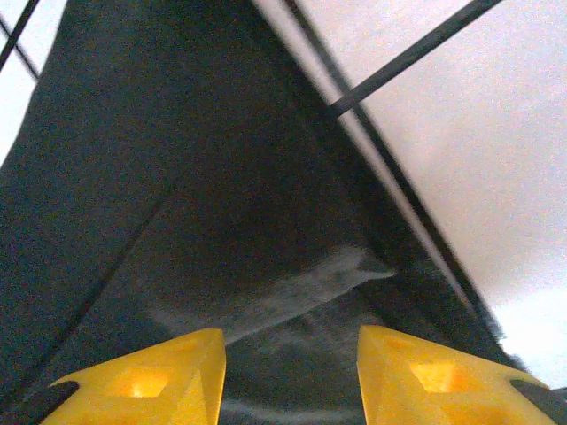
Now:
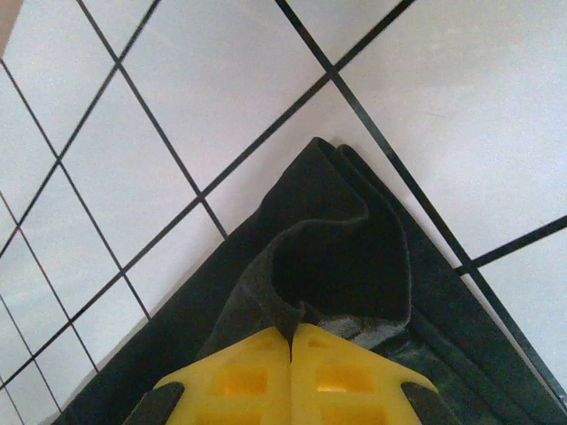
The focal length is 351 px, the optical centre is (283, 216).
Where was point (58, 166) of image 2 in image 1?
out of view
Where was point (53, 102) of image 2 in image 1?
out of view
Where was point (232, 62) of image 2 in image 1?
out of view
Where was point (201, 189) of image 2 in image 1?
[10, 28]
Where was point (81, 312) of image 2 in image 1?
out of view
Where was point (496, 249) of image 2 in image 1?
[386, 65]
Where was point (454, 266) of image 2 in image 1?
[331, 102]
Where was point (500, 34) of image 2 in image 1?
out of view
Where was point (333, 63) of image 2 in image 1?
out of view
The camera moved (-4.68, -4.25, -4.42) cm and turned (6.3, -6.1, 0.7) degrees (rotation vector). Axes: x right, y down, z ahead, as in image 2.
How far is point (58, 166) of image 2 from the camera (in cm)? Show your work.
Match in image 1: out of view, so can't triangulate
Estimated depth ≈ 26.5 cm
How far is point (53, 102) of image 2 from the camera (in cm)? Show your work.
Match in image 1: out of view, so can't triangulate
Estimated depth ≈ 25.3 cm
